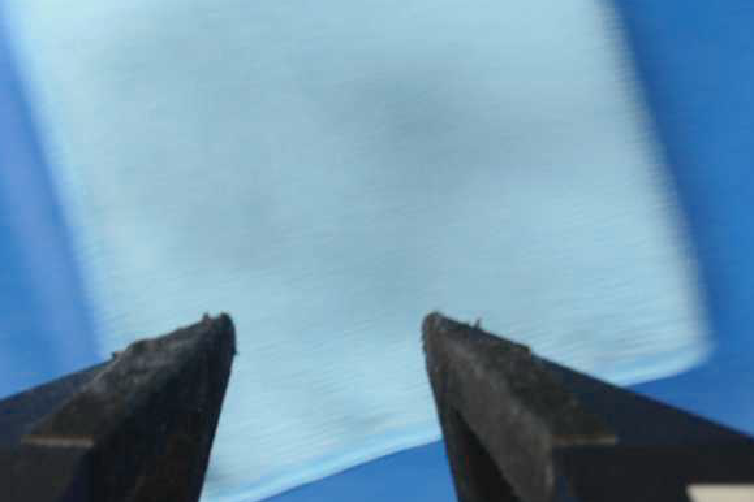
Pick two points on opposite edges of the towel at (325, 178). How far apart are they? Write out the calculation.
True span: about 15.6 cm
Endpoints: (75, 255), (634, 83)
Apparent span = sqrt((634 - 75)^2 + (255 - 83)^2) = 585 px
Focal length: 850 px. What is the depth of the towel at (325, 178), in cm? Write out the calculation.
Depth = focal length * true span / apparent span = 850 * 15.6 / 585 = 22.7 cm
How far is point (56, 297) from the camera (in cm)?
23.6
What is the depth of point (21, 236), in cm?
23.8
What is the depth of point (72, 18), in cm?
23.6
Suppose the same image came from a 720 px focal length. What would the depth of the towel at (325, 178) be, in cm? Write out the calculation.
Depth = focal length * true span / apparent span = 720 * 15.6 / 585 = 19.2 cm
